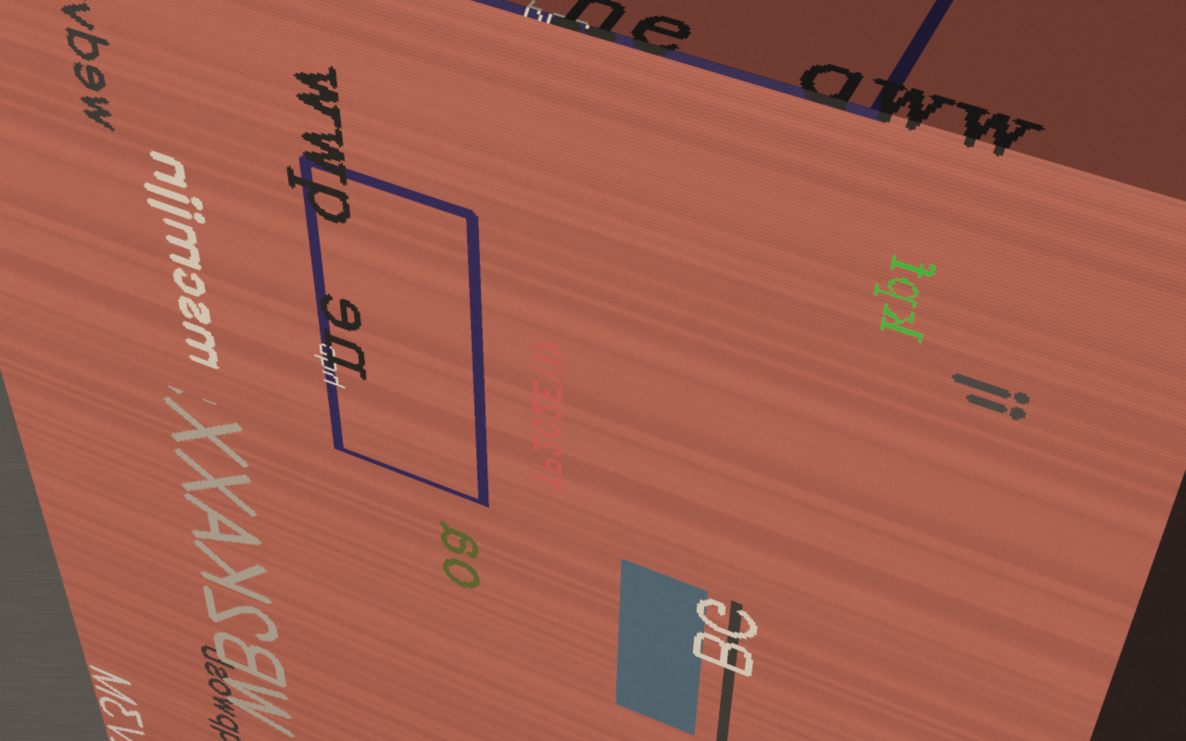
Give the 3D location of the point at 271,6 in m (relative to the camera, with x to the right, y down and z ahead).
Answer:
(-0.042, -0.048, 0.255)

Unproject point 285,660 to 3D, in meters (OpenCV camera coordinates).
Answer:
(-0.059, 0.056, 0.371)

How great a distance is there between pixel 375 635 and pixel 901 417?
13.2cm

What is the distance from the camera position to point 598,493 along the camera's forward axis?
29.3 cm

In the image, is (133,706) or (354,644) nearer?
(354,644)

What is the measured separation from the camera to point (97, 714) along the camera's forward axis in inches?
19.87

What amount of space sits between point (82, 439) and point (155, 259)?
60 millimetres

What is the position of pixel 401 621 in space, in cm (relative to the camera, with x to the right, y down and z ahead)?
(-3.4, 4.5, 34.3)

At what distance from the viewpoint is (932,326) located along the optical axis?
0.789ft

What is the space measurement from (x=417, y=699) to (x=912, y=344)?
150mm

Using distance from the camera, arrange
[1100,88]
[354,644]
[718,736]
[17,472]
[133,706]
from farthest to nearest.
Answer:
[17,472], [133,706], [354,644], [718,736], [1100,88]

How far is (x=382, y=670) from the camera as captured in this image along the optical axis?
14.05 inches

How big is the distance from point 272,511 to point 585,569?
6.3 centimetres

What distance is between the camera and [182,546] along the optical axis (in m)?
0.36

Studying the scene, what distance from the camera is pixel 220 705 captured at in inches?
15.58

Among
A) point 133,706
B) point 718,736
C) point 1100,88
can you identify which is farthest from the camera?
point 133,706

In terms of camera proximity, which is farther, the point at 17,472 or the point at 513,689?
the point at 17,472

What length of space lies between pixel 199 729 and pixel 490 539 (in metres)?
0.12

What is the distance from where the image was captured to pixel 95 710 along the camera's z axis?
50.6 centimetres

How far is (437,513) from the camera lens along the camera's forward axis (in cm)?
31.5

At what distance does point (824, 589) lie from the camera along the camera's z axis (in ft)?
0.93

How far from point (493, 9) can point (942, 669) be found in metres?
0.12

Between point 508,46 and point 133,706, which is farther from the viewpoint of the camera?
point 133,706
